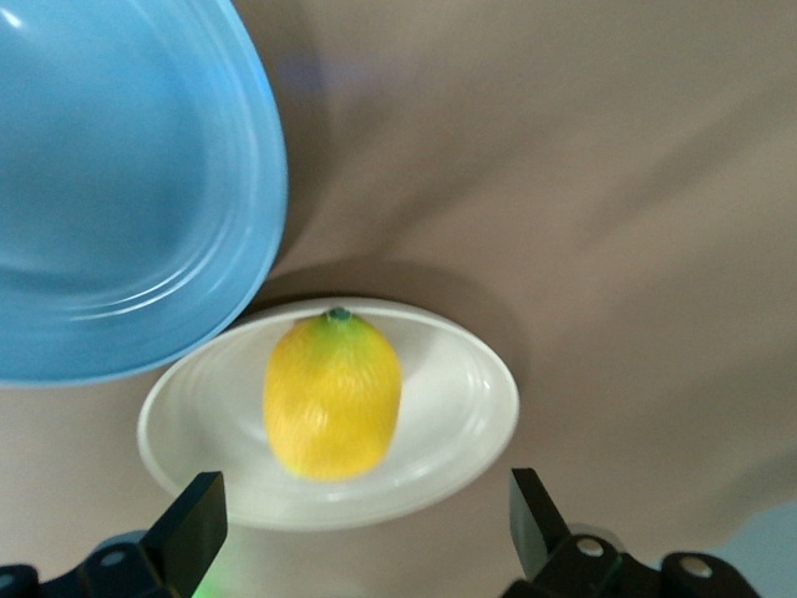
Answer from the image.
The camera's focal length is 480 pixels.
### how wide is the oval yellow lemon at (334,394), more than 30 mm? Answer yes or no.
yes

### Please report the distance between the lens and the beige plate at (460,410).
about 0.289 m

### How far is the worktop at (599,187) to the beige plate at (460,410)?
about 0.148 m

